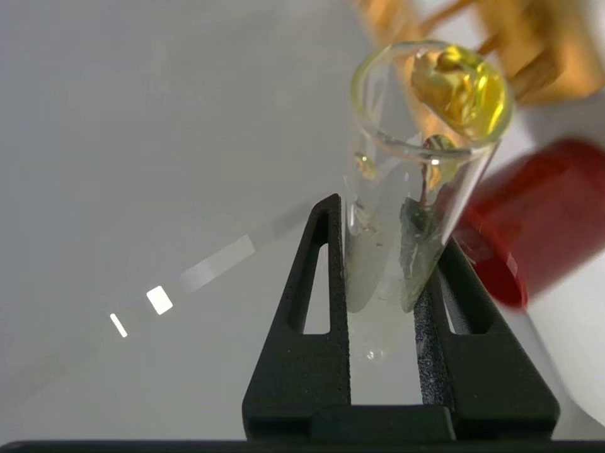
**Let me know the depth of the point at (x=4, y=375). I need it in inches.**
From the lens, the point at (x=4, y=375) is about 16.3 inches away.

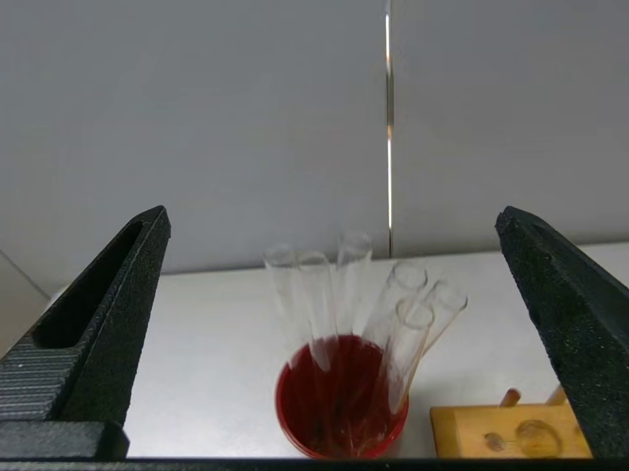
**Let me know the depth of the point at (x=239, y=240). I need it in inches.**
From the lens, the point at (x=239, y=240) is about 17.2 inches away.

